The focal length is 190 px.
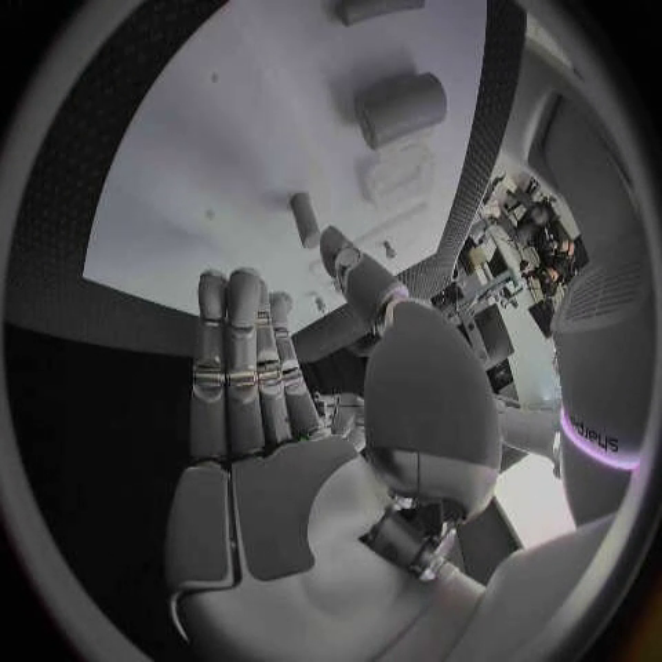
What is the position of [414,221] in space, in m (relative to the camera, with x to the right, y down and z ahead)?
(0.123, -0.121, 0.223)

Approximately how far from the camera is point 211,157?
8.8 cm

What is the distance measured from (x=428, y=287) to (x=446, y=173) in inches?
16.18

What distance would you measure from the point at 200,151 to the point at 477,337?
1483 millimetres

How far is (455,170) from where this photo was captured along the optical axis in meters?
0.161

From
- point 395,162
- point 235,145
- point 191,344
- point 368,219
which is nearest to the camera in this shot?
point 235,145

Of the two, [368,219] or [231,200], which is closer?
[231,200]

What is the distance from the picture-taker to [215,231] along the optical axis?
138 millimetres

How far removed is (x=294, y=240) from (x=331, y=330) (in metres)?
0.349

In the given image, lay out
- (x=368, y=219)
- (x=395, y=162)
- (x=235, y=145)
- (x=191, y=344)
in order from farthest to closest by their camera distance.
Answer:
(x=191, y=344)
(x=368, y=219)
(x=395, y=162)
(x=235, y=145)

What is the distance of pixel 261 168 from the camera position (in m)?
0.113

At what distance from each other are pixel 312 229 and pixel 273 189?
0.047 m

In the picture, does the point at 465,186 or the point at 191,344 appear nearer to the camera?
the point at 465,186

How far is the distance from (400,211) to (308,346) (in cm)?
43.9

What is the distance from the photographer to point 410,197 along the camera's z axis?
187mm

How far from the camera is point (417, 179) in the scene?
0.166 meters

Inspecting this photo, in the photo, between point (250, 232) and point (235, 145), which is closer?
point (235, 145)

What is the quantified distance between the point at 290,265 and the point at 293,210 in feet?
0.284

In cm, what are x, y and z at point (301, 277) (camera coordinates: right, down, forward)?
(-3.5, -5.9, 25.7)

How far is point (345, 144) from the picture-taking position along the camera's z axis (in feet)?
0.389

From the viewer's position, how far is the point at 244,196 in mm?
125

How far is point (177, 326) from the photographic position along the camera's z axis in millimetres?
225

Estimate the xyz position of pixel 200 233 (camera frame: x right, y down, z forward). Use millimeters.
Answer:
(-110, -68, 132)
